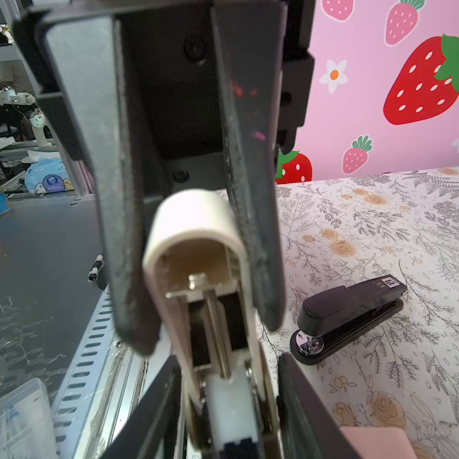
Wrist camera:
How far must the jaws travel forward to reach the level of the black stapler (m)? 0.128
Lateral shift needed to align the end effector with the black stapler (m)? Positive means left. -0.114
